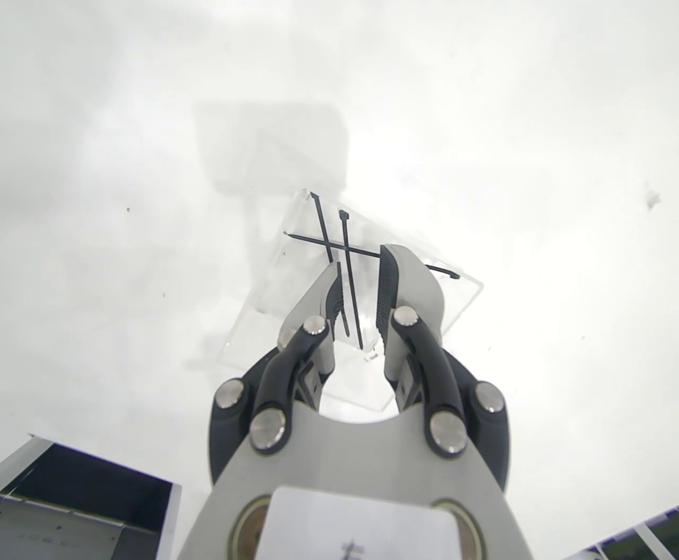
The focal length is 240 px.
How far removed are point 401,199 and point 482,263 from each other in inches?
2.74

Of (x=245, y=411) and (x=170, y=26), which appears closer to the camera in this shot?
(x=245, y=411)

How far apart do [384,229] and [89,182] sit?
14.9cm

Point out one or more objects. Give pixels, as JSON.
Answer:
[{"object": "small clear plate", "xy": [297, 286]}]

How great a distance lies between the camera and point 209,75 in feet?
0.344

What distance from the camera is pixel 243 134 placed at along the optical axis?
11.4cm

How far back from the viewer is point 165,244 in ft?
0.424

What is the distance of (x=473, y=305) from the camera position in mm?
164

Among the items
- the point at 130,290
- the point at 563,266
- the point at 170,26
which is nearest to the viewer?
the point at 170,26

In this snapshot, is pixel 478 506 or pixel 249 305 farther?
pixel 249 305

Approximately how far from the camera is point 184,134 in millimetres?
112

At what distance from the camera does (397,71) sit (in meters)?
0.111

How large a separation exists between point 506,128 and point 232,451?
172mm

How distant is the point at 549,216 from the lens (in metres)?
0.144

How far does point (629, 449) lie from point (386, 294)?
36.2 centimetres

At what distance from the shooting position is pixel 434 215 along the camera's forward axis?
0.452 feet

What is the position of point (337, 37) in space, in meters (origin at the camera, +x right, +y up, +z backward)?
(-0.010, 0.099, -0.104)

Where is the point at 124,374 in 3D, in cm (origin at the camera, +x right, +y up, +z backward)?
(-15.6, -7.4, -15.6)
